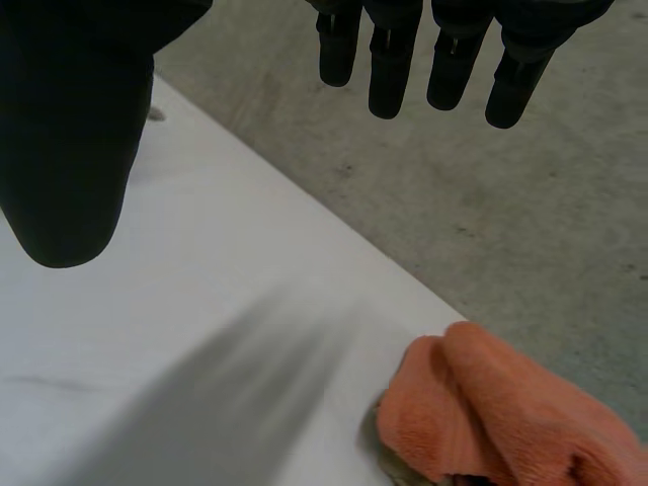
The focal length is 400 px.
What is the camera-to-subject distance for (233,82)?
26.62 inches

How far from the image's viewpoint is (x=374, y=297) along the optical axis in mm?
503

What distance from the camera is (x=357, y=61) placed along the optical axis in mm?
597

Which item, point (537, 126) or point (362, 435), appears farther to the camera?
point (537, 126)

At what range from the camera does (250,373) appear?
0.294 metres

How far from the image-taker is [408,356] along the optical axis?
0.382m

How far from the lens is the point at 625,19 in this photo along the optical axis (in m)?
0.457

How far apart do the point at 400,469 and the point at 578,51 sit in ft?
1.681

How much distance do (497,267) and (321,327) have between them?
1.136ft

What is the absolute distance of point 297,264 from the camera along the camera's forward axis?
1.495 ft

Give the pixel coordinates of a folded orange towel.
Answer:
(506, 415)

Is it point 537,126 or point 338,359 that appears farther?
point 537,126

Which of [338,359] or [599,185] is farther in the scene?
[599,185]

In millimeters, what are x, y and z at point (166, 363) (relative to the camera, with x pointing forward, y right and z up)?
(261, -101, -82)

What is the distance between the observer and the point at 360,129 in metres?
0.622

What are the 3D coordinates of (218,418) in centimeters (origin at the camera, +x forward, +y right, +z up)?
(25.2, -6.5, -11.4)

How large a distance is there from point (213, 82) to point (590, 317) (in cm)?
70.3

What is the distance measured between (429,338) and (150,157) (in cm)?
36.9
